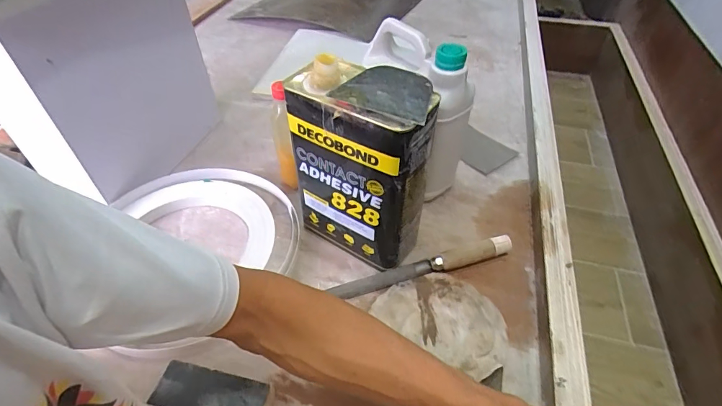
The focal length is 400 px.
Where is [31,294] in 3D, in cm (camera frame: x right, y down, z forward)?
(-17.3, 4.8, 21.1)

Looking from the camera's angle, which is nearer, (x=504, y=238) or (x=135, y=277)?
(x=135, y=277)

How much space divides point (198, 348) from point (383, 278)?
247 millimetres

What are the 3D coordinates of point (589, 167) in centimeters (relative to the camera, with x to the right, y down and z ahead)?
(73.8, -11.5, 130.3)

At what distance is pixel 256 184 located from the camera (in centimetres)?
68.0

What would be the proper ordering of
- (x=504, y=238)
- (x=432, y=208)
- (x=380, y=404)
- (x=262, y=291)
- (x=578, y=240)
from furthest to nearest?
(x=578, y=240), (x=432, y=208), (x=504, y=238), (x=380, y=404), (x=262, y=291)

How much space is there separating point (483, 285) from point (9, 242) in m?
0.505

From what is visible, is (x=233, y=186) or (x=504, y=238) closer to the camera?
(x=504, y=238)

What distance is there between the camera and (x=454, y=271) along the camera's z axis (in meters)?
0.567

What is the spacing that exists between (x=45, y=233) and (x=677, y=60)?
5.244 feet

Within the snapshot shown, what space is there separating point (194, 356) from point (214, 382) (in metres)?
0.055

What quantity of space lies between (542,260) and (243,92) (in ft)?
2.340

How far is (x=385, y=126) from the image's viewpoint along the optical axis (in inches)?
16.03

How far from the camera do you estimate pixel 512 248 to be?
1.964 feet

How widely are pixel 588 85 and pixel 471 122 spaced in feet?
3.584

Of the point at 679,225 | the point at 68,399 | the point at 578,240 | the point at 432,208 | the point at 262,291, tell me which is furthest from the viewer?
the point at 578,240

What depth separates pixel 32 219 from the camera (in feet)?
0.675

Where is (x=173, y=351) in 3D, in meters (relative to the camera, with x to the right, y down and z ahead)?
(-0.224, 0.178, 0.481)

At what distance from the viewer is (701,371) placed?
2.448ft

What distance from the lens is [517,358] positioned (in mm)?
486

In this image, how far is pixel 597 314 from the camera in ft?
3.040

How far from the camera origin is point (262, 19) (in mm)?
1209

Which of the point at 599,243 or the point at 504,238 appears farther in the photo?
the point at 599,243
